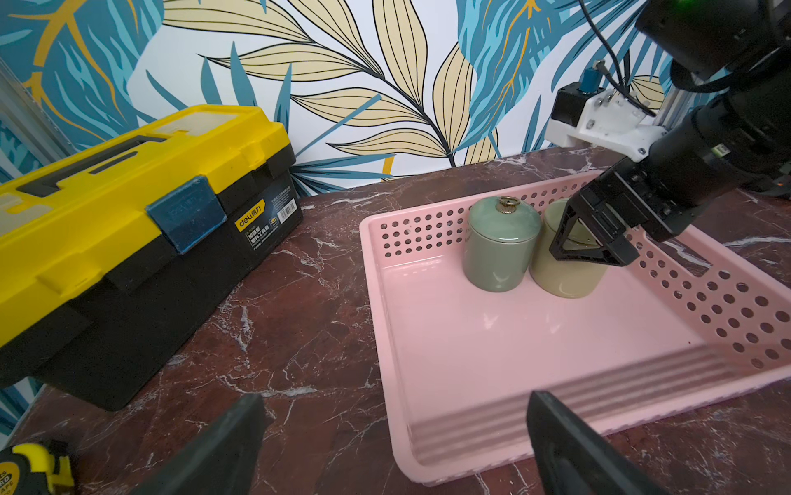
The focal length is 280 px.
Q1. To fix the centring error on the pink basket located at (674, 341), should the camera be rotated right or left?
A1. Right.

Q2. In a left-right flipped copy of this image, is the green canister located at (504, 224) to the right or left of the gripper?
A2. Left.

